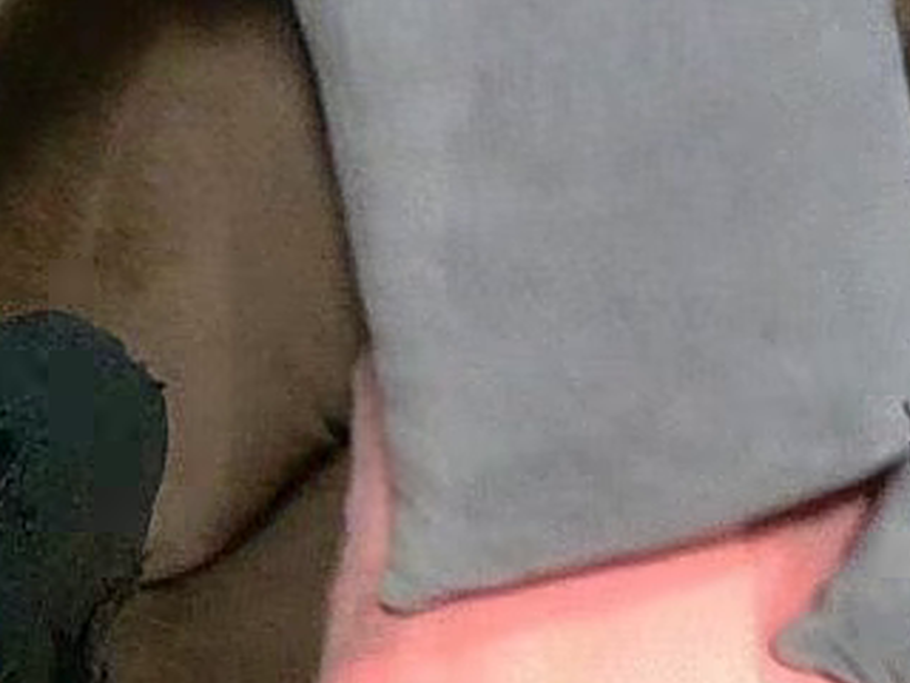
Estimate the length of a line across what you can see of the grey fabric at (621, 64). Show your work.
Actual size: about 23.3 cm
Opposite edges: (331, 121), (892, 12)
Apparent size = sqrt((892 - 331)^2 + (121 - 12)^2) = 571 px
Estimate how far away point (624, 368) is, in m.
0.47
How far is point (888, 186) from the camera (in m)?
0.47
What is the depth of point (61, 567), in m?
0.08
